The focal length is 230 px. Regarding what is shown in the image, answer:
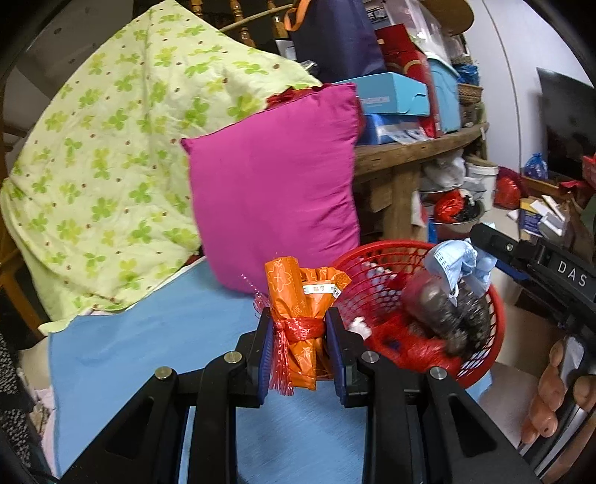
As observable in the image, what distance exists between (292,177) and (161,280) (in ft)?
2.218

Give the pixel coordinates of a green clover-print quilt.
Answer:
(112,149)

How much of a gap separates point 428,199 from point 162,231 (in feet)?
4.238

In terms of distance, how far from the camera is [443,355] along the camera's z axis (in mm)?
193

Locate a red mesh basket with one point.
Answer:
(497, 327)

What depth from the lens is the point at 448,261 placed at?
125 mm

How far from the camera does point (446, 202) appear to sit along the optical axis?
0.986 m

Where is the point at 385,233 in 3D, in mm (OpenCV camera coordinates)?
(242, -62, 594)

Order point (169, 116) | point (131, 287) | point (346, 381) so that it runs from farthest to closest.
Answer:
point (131, 287)
point (169, 116)
point (346, 381)

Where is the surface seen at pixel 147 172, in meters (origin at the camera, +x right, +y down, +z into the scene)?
(-0.619, -0.347, 0.753)

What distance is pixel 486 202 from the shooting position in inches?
48.46

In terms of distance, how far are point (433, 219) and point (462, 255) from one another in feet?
3.738

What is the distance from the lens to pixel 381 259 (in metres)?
0.344

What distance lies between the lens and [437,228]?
3.448ft

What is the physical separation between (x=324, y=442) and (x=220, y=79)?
2.734 feet

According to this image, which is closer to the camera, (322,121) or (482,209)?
(322,121)

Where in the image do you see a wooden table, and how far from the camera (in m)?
[409,152], 0.457 m

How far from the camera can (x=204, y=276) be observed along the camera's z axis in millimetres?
647

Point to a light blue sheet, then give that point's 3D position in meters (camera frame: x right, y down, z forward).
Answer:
(167, 342), at (-0.288, 0.194, 0.424)

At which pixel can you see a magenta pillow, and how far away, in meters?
(276, 186), 0.330 meters

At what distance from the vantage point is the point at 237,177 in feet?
1.164

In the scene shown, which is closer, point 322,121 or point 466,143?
point 322,121
